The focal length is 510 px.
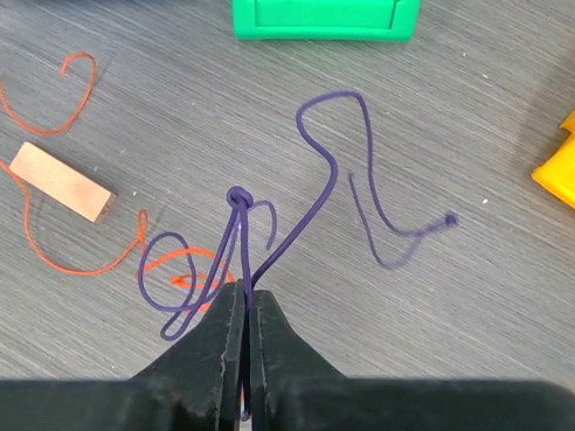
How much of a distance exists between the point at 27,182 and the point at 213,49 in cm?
16.9

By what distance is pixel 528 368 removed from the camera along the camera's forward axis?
352 mm

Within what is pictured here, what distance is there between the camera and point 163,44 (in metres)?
0.376

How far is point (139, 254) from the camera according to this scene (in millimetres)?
357

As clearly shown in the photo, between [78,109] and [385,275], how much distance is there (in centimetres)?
25.3

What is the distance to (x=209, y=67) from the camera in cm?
37.4

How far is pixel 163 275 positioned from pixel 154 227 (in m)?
0.035

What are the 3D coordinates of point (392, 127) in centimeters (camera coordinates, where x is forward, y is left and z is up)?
(37.1, -7.4, 6.2)

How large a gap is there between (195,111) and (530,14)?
0.830ft

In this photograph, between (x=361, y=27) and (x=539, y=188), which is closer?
(x=361, y=27)

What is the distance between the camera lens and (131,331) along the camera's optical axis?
350 mm

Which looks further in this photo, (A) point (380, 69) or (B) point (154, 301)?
(A) point (380, 69)

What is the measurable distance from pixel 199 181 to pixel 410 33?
17.5 cm

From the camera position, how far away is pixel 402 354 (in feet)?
1.153

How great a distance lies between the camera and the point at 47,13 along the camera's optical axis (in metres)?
0.377

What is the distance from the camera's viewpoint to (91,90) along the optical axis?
14.60 inches

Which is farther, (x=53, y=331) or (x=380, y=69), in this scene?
(x=380, y=69)

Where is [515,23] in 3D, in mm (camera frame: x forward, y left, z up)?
(382, -165, 139)

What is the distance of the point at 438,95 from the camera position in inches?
14.75

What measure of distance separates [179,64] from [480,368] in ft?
1.002

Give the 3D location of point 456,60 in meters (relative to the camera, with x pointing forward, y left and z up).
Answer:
(0.378, -0.121, 0.112)
